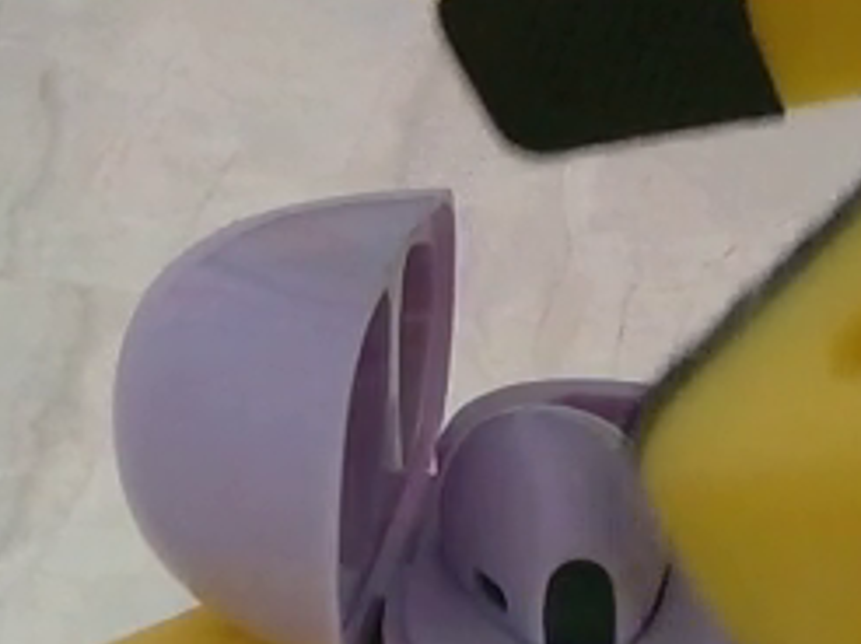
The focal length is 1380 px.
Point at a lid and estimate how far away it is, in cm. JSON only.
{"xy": [285, 358], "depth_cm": 6.8}
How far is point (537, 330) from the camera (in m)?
0.455
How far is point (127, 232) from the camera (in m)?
0.425
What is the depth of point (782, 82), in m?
0.100
